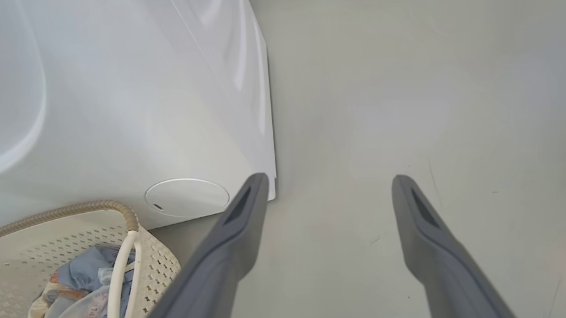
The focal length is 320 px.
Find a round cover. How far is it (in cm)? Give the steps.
Location: (187, 197)
Edges: (149, 206), (225, 189)
Apparent size = √((225 - 149)² + (206 - 189)²) = 78 px
Actual size ≈ 10.5 cm
Distance = focal length × actual size / apparent size = 320 × 10.5 / 78 = 43.1 cm
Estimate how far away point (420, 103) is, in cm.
53.6
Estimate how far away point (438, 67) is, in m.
0.578
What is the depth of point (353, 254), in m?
0.405
